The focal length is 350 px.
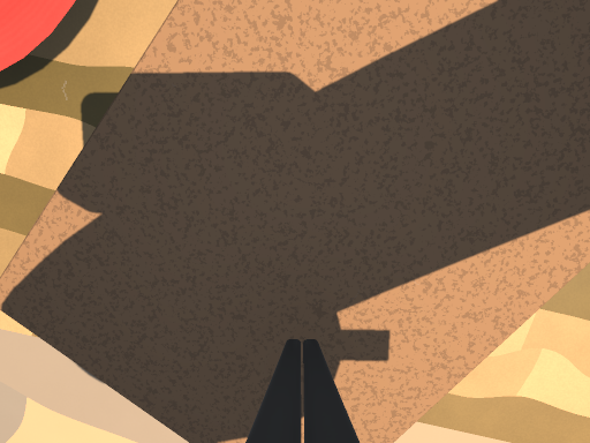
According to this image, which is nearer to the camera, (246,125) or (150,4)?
(246,125)

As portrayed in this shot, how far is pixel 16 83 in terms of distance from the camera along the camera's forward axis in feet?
0.412

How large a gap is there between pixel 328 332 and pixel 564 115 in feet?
0.289

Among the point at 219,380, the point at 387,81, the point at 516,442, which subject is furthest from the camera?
the point at 516,442

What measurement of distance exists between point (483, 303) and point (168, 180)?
0.326 ft

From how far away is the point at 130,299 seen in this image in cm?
10.8

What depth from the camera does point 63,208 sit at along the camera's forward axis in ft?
0.339

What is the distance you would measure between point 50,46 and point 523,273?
0.565 ft

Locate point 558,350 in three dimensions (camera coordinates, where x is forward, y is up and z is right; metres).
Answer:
(0.137, -0.051, 0.104)

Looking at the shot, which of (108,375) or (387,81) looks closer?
(387,81)

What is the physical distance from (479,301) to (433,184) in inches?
1.51

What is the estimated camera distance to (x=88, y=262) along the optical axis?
107mm

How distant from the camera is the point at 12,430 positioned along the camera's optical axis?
16.1 centimetres

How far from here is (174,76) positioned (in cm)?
9.4

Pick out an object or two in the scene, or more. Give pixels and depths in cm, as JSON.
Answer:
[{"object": "box", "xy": [318, 205], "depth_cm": 9.9}]

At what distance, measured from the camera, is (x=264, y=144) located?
0.096 metres

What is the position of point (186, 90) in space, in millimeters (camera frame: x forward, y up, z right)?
(94, 36, -30)

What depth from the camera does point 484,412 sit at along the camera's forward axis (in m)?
0.144
